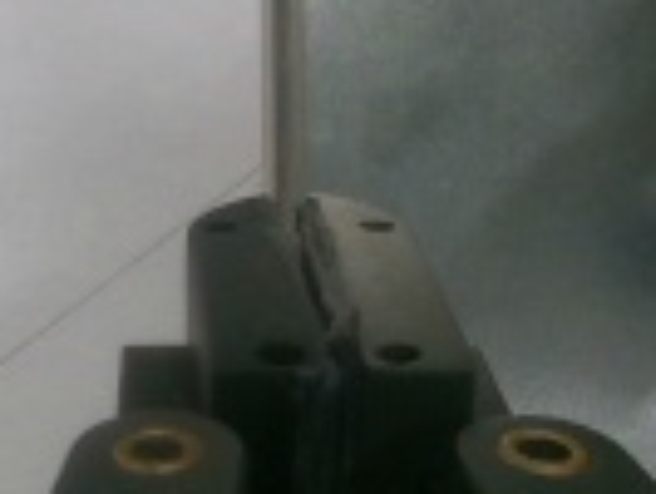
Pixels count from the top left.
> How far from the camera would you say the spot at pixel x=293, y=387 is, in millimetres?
80 mm
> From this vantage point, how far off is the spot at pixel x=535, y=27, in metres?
0.126 m
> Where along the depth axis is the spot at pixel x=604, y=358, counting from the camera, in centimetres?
11.2 cm
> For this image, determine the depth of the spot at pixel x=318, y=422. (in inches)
3.2 in
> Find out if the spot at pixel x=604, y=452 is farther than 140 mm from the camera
No
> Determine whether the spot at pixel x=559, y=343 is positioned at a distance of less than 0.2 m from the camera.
Yes
